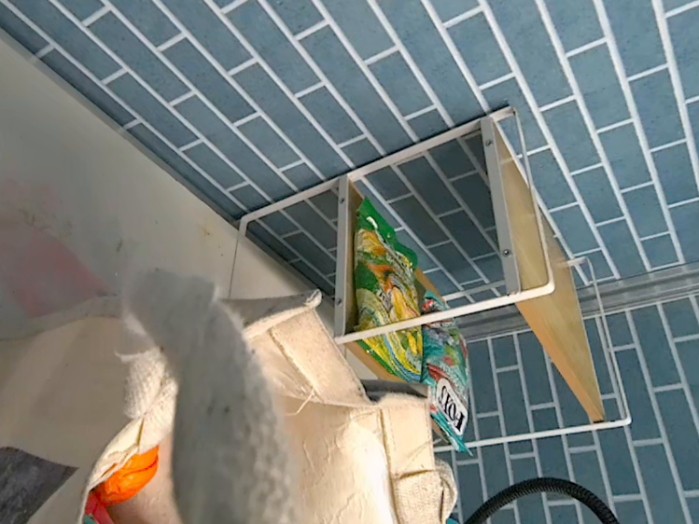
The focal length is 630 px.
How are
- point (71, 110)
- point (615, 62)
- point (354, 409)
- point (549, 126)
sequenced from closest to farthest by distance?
point (354, 409)
point (71, 110)
point (615, 62)
point (549, 126)

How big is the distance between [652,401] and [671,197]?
0.278 meters

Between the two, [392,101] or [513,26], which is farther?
[392,101]

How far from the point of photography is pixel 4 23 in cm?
55.1

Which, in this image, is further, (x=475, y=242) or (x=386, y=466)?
(x=475, y=242)

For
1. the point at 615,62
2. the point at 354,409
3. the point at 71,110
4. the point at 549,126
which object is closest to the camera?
the point at 354,409

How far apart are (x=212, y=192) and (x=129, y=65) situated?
0.218m

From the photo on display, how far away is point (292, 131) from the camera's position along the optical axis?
703 millimetres

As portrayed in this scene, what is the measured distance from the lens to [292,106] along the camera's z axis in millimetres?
669

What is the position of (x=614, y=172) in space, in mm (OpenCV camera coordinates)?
(303, -102, 797)

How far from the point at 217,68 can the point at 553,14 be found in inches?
12.61

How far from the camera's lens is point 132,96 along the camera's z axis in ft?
2.098

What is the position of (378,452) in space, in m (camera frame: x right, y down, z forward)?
(0.013, 0.104, 0.391)

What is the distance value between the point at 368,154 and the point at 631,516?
1.857 feet

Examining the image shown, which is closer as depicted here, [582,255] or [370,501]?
[370,501]

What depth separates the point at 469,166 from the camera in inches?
30.15

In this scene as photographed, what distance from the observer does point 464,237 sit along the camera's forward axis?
90.0cm

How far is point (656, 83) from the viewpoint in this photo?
0.675m

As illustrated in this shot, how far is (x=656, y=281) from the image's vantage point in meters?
0.998

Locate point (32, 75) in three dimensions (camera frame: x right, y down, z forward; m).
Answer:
(-0.310, -0.168, 0.553)

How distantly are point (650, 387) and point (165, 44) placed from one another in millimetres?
789

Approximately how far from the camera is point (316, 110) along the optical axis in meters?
0.674

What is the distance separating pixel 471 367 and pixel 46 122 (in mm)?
774
